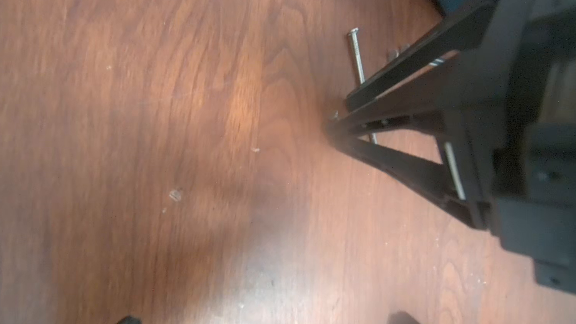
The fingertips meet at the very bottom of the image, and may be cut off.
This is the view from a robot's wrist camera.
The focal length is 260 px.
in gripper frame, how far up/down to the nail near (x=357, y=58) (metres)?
Up: 0.074 metres.
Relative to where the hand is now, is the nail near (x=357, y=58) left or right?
Right.
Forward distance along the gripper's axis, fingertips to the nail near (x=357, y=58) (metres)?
0.112 metres.
